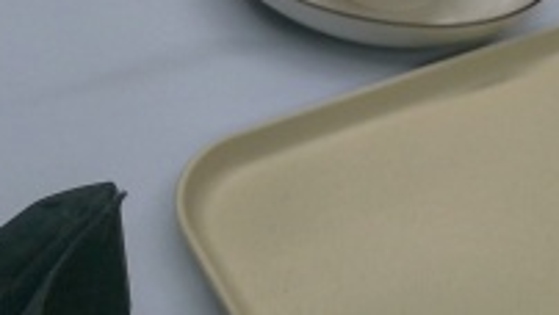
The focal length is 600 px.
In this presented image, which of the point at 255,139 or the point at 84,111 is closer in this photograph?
the point at 255,139

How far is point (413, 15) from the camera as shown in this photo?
290 mm

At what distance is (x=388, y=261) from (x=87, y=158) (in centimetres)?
11.7

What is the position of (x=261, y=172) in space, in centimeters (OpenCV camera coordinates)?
(-0.6, 0.6, 22.4)

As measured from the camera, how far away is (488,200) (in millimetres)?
220

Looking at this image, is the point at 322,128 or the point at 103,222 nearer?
the point at 103,222

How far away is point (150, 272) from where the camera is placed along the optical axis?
0.645 ft

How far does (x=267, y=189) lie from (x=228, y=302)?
5.5cm

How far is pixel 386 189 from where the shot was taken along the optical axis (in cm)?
22.2

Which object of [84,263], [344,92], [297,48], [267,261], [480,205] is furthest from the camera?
[297,48]

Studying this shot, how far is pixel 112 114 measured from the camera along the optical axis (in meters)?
0.248

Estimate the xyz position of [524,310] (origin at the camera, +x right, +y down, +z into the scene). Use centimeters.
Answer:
(8.0, 5.0, 18.9)

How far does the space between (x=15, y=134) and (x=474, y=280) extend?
0.582 feet

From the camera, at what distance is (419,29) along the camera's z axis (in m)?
0.250

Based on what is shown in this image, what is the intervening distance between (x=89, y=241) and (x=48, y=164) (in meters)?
0.155

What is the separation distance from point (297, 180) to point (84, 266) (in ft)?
0.474

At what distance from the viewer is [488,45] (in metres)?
0.294

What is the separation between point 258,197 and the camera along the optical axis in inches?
8.52

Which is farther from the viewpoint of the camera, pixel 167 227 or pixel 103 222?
pixel 167 227

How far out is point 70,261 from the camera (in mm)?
78

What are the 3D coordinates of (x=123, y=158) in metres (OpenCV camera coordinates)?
(-0.058, 0.001, 0.231)

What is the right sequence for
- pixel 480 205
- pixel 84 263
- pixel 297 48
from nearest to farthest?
pixel 84 263
pixel 480 205
pixel 297 48

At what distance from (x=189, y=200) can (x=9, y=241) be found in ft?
0.425
